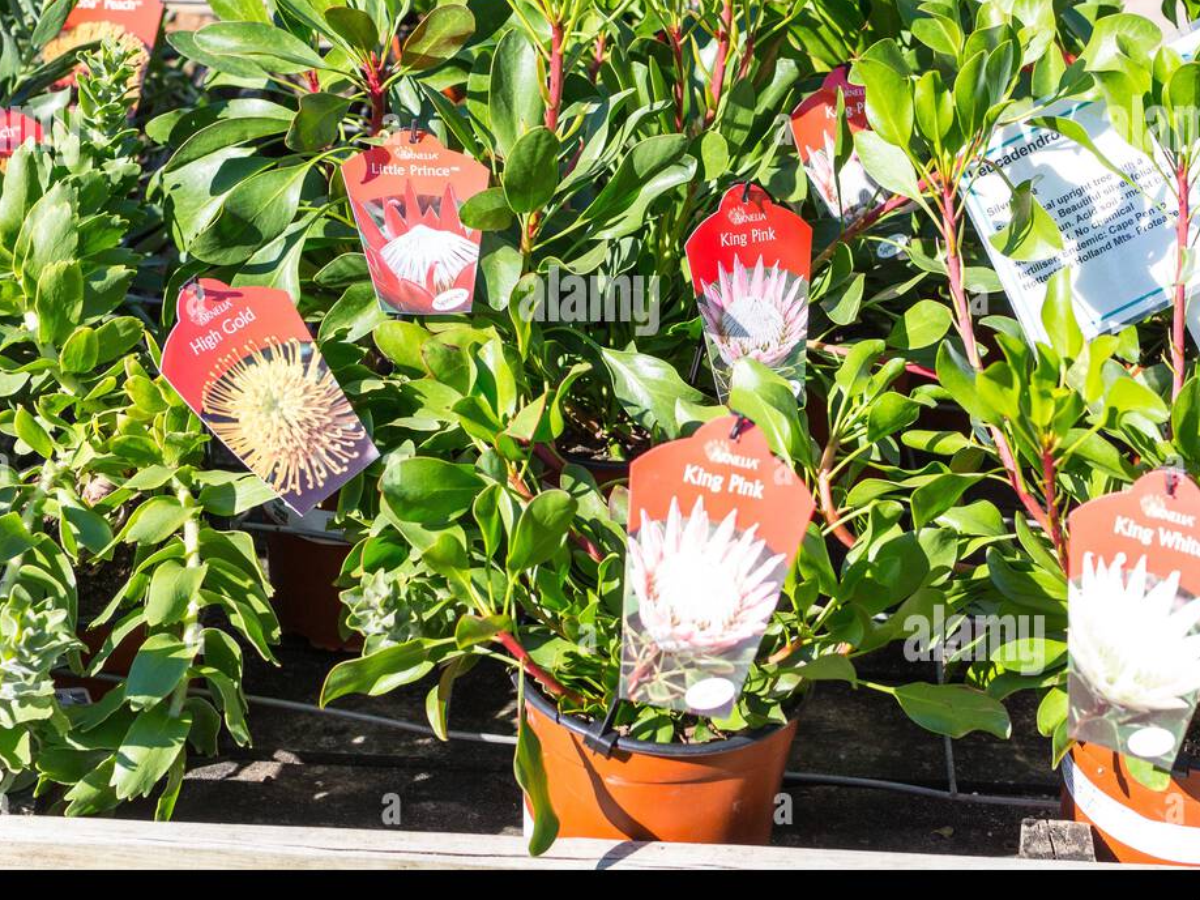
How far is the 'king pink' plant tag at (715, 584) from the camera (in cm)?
106.8
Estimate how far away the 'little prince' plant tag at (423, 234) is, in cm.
128.7
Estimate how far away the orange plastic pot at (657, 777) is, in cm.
121.0
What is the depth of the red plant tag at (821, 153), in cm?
145.8
